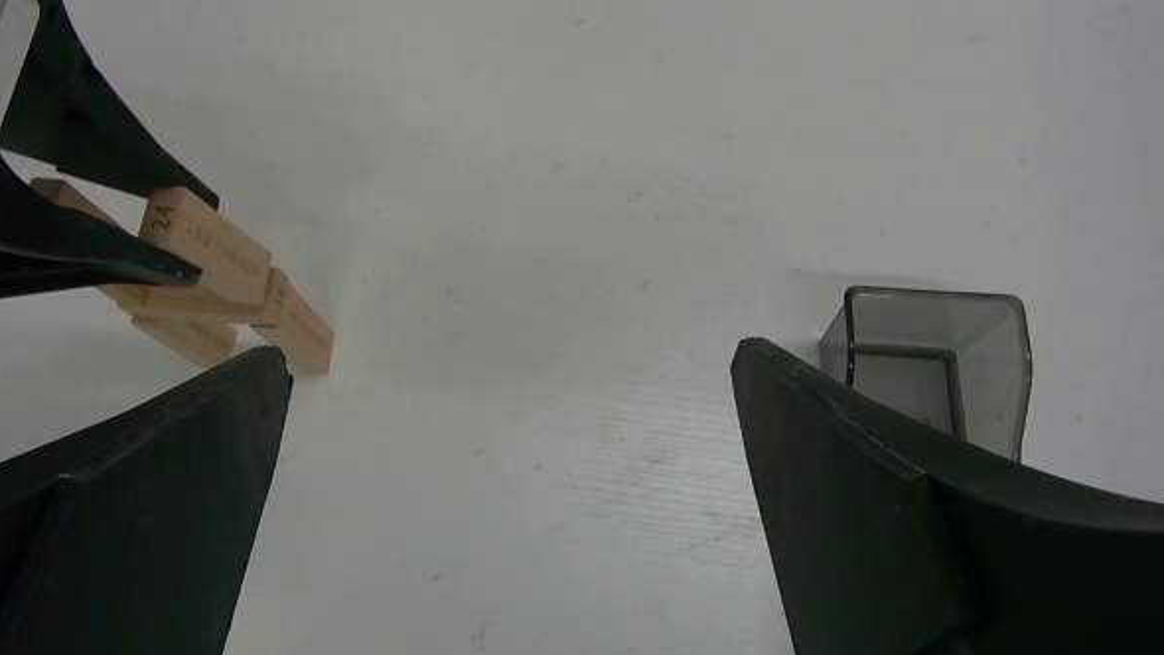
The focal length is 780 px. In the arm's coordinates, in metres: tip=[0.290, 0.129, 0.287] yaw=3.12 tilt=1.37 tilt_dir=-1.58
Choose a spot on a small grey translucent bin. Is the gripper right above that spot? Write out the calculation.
Small grey translucent bin: at (942, 360)
Going straight down, the gripper lands at: (571, 554)
Gap right in the image ≈ 0.198 m
Gap up in the image ≈ 0.092 m
Image right, in the arm's axes = (cos(yaw), sin(yaw)) = (cos(3.12), sin(3.12)) = (-1.000, 0.022)
Image up, in the arm's axes = (-sin(yaw), cos(yaw)) = (-0.022, -1.000)
Move = gap right * image right + gap up * image up = 0.198 * (-1.000, 0.022) + 0.092 * (-0.022, -1.000) = (-0.200, -0.088) m
New position = tip + move = (0.290, 0.129) + (-0.200, -0.088) = (0.090, 0.041) m
Length of the move = sqrt((-0.200)^2 + (-0.088)^2) = 0.219 m
Lined up (within 0.02 m)? 0.219 >= 0.02, so no
